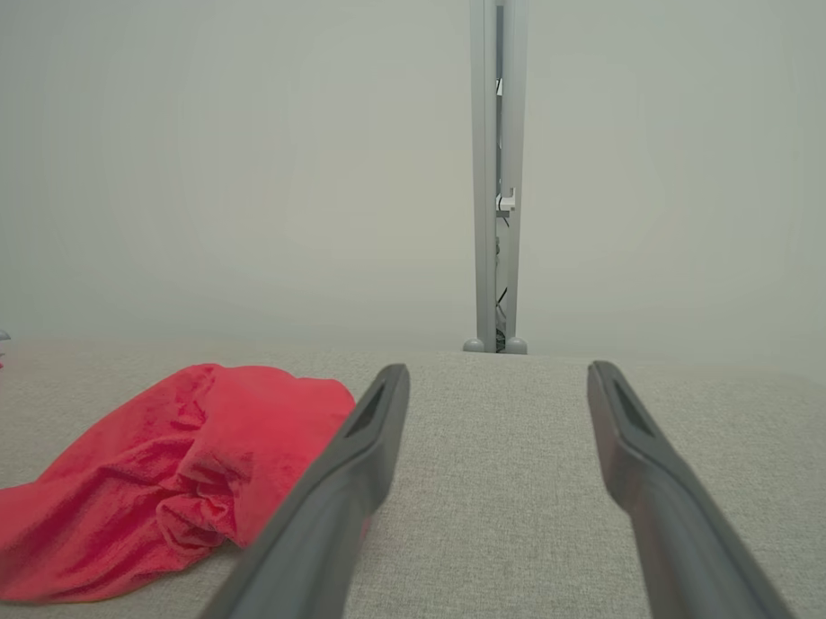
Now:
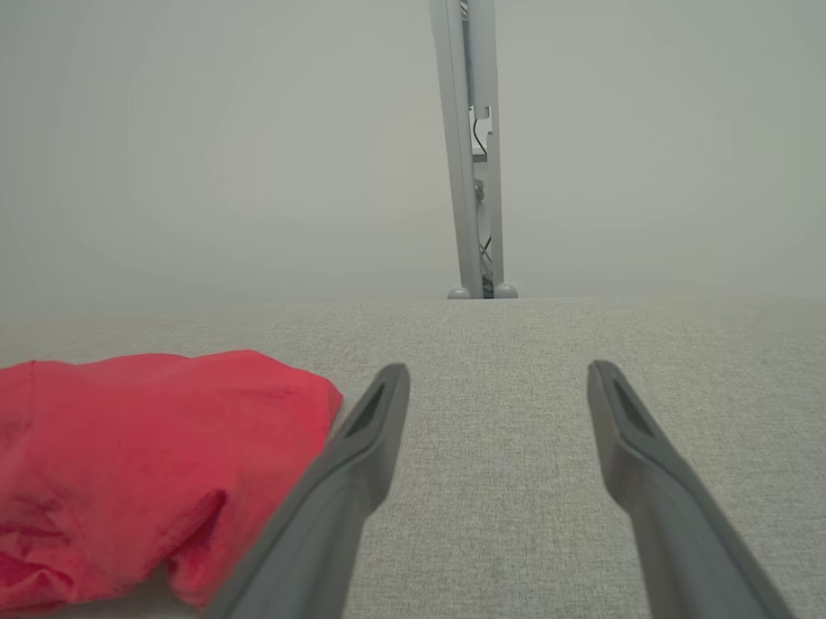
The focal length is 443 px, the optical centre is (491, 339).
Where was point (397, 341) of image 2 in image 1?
[428, 387]
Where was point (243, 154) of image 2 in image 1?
[296, 211]
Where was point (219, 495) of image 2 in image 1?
hidden
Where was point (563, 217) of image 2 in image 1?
[572, 283]
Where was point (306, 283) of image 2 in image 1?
[338, 325]
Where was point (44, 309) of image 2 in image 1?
[95, 330]
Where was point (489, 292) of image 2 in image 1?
[501, 344]
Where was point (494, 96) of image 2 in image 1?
[519, 174]
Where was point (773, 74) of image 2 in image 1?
[759, 175]
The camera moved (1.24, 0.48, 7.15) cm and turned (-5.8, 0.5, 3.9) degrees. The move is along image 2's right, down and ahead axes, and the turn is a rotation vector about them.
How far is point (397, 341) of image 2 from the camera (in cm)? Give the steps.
Same point in image 1: (428, 387)
Lens distortion: small
Without the rotation = (428, 387) rotated by (5.8, -0.5, -3.9) degrees = (426, 346)
Shift in x = 426 - 397 = 29 px
Pixels from centre = 426 - 491 = -65 px
Depth = (focal length * move right - pixels from centre * move ahead) / shift = (443 * 1.24 - (-65) * 7.15) / 29 = (549.32 - (-464.75)) / 29 = 1014.07 / 29 = 35.0 cm
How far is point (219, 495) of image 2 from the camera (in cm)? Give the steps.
Same point in image 1: hidden, so can't triangulate
Depth ~ 15.4 cm
